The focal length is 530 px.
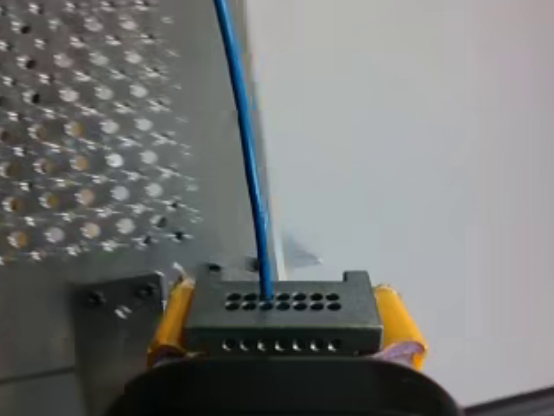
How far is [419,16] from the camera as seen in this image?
15.34 inches

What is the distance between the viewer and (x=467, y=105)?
0.40 metres

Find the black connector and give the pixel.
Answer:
(283, 312)

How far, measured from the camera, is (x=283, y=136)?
0.37 m

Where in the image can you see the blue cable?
(245, 137)

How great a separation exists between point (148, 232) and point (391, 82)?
20.0 centimetres

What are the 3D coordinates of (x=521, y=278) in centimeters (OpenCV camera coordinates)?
(19.1, 5.5, 42.0)

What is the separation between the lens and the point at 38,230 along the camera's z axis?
1.023ft

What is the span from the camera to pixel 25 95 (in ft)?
1.02

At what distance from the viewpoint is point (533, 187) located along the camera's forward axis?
418mm

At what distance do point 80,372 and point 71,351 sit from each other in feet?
0.04

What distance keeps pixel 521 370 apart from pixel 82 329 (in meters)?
0.33

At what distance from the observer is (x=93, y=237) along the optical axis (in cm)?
31.9

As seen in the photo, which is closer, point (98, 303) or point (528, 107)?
point (98, 303)

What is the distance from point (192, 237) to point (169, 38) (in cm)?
12.3

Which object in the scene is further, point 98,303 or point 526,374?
point 526,374

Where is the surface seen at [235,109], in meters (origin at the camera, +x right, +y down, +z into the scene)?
(-0.026, -0.062, 0.339)

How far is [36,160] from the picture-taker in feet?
1.02

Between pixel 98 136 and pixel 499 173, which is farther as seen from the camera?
pixel 499 173
